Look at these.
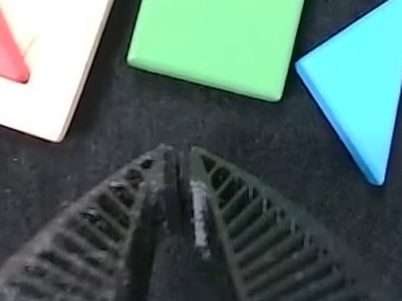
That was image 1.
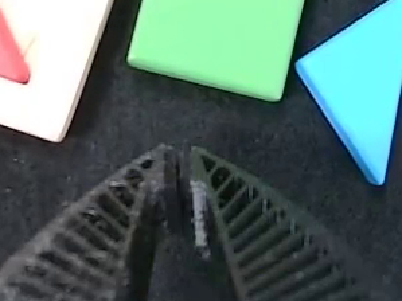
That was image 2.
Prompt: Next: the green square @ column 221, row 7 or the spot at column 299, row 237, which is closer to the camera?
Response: I'd say the spot at column 299, row 237.

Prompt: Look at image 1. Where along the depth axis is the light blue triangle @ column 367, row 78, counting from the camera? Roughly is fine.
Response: About 6 inches from the camera.

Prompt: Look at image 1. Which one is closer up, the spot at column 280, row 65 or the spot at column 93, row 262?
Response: The spot at column 93, row 262, it seems.

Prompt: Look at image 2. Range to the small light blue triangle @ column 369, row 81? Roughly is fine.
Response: About 6 inches from the camera.

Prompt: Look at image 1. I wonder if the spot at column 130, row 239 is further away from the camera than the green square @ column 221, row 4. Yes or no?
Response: no

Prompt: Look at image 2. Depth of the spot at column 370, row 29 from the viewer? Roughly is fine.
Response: Close to 6 inches.

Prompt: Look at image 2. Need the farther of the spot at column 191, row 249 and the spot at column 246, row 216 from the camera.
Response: The spot at column 191, row 249, I'd say.

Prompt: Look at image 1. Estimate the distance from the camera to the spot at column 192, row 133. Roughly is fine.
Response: Its depth is about 6 inches.

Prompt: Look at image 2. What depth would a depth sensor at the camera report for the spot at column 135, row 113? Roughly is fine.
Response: 6 inches or so.

